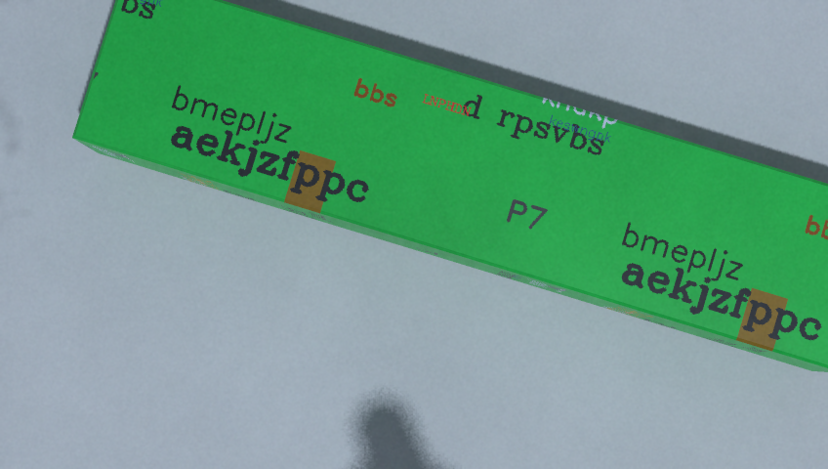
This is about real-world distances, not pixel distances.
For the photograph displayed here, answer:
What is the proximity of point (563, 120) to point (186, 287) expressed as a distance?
0.12 m

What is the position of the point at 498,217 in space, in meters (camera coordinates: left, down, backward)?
(-0.022, -0.004, -0.452)

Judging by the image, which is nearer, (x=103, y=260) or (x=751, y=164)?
(x=751, y=164)

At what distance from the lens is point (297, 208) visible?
46.3 cm

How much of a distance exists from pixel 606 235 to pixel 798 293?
5.1 cm

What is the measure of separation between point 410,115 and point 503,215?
0.116ft

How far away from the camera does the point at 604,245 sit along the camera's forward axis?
0.45 meters

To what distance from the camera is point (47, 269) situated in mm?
491

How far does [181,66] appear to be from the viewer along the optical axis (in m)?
0.46

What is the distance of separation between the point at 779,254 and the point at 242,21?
0.15 metres

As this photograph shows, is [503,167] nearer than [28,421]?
Yes

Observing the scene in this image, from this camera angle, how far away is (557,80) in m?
0.49

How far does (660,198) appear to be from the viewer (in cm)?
45.3

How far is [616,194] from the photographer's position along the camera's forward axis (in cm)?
45.3

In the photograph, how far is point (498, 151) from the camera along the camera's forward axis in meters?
0.45

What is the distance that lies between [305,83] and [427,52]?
0.05 meters

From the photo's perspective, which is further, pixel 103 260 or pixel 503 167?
pixel 103 260

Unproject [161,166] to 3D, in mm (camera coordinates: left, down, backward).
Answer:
(67, -18, -461)

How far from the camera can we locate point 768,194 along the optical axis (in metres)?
0.45

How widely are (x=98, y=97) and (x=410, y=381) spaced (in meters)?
0.12

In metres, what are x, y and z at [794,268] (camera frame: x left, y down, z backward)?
(-0.098, 0.009, -0.451)
